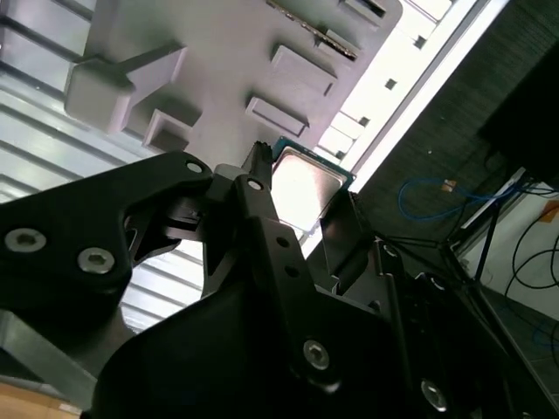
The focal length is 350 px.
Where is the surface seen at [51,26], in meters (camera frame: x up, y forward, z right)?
(0.153, 0.290, -0.193)

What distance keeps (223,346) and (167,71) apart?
0.857 ft

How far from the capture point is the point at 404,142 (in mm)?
1230

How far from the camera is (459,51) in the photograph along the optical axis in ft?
0.967

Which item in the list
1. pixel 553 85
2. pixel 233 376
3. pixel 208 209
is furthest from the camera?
pixel 553 85

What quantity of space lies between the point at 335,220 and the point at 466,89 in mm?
1209

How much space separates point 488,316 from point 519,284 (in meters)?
0.483

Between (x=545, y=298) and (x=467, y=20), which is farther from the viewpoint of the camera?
(x=545, y=298)

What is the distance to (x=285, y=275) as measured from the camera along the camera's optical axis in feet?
0.255

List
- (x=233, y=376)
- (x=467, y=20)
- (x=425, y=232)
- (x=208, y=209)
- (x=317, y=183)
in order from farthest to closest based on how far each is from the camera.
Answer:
(x=425, y=232)
(x=467, y=20)
(x=317, y=183)
(x=208, y=209)
(x=233, y=376)

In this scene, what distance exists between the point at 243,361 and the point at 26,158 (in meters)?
0.393

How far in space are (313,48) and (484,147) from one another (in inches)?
46.40

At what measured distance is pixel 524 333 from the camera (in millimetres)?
1634

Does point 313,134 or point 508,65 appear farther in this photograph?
point 508,65

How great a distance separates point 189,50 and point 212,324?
280 millimetres

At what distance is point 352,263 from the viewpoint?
0.423 ft

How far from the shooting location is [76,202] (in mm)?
75

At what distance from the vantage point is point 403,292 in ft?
0.309

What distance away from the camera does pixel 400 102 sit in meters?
0.319

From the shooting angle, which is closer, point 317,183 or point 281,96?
point 317,183

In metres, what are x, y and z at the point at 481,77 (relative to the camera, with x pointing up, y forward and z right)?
(0.421, 1.103, 0.655)

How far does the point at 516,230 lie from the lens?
4.107ft

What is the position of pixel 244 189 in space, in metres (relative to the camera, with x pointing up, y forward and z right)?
(0.005, 0.106, -0.011)
